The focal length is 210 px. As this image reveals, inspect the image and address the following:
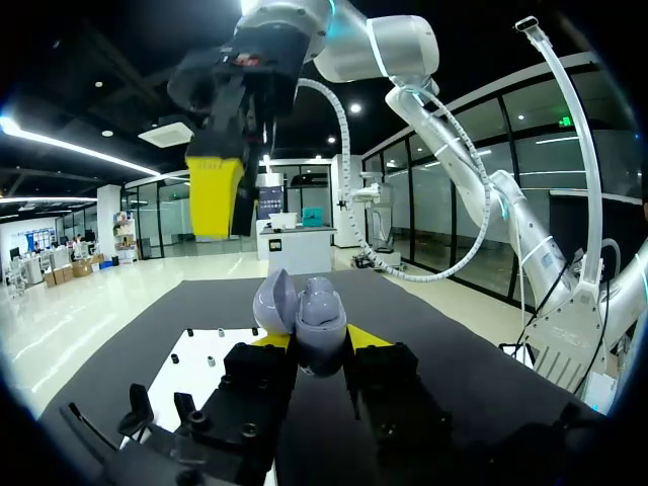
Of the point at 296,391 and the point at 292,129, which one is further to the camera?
the point at 292,129

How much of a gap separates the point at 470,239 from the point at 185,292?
2.862 metres

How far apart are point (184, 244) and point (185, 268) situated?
1714 millimetres

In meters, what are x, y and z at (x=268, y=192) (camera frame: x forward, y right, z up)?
(4.184, -1.205, 1.111)

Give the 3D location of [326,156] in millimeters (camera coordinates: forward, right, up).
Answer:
(5046, -22, 2279)

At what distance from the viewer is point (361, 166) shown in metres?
4.940

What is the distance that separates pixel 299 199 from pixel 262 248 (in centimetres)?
167.9

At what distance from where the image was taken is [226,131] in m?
0.077

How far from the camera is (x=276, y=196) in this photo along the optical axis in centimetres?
421.8

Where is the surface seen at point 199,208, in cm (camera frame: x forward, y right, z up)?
(8.6, -6.0, 1.8)

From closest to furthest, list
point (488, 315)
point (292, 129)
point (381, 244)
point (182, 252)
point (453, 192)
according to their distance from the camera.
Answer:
point (488, 315) → point (453, 192) → point (381, 244) → point (292, 129) → point (182, 252)

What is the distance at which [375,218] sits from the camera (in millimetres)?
3377

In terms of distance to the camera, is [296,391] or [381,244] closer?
[296,391]

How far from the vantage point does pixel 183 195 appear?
15.232ft

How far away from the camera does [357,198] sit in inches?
130.14

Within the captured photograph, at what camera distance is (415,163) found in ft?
10.859

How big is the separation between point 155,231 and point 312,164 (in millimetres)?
4669

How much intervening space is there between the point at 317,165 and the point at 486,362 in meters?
5.325

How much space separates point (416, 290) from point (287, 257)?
1.551 meters

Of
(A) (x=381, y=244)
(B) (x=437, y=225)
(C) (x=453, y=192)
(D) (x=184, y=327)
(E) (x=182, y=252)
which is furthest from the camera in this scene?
(E) (x=182, y=252)

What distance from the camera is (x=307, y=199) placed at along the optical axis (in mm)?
4972

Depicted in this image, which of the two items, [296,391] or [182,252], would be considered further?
[182,252]

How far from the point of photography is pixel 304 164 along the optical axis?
4.976 m
